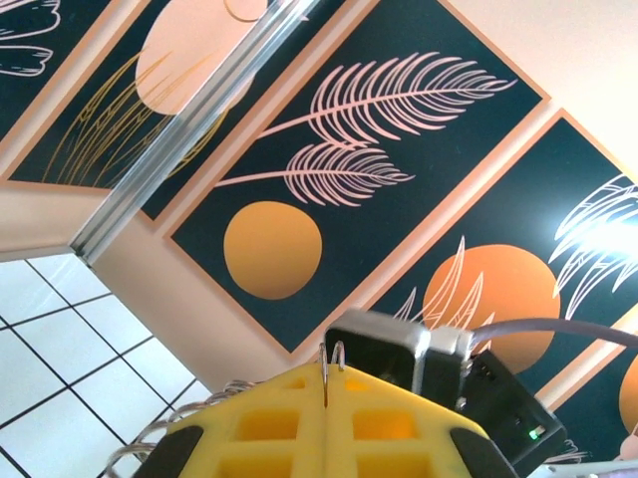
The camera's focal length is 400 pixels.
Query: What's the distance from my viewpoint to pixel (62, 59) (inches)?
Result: 16.2
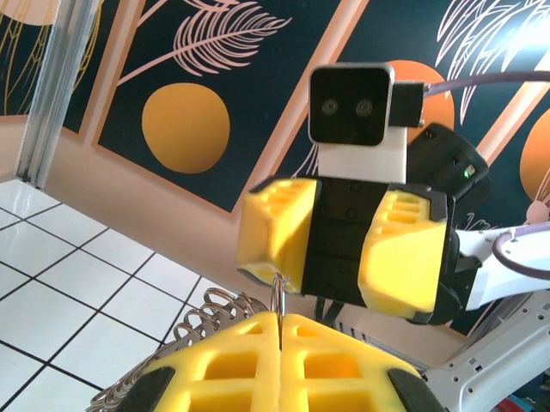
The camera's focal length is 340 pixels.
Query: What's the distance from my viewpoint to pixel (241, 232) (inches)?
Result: 5.7
